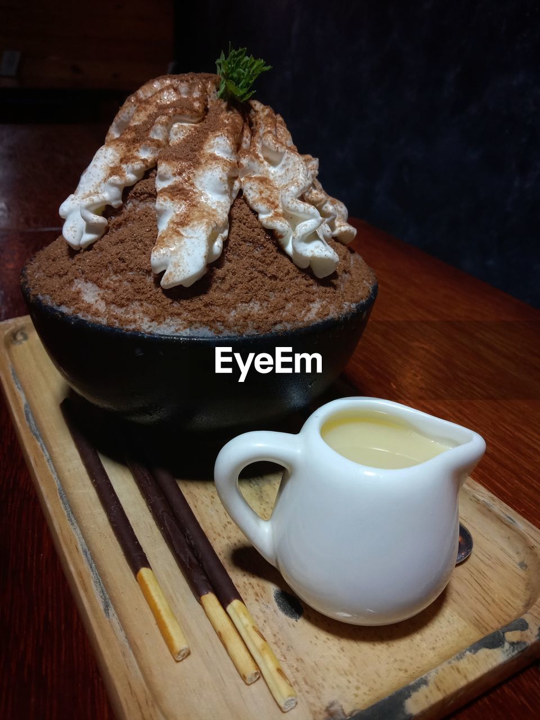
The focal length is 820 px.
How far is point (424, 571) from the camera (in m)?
0.278
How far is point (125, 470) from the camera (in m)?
0.359
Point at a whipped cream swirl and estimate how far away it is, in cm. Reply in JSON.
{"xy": [207, 180], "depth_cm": 33.3}
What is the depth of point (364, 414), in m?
0.304
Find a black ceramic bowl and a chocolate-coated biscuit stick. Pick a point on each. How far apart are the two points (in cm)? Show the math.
Black ceramic bowl: at (189, 369), depth ≈ 31.4 cm
Chocolate-coated biscuit stick: at (126, 539), depth ≈ 31.3 cm
Gap in the image plane ≈ 6.9 cm
Depth gap = 31.4 - 31.3 = 0.1 cm
Total distance = √(gap in the image plane² + depth gap²) = √(6.9² + 0.1²) = 6.9 cm
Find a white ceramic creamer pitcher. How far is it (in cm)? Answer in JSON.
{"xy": [357, 514], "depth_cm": 27.1}
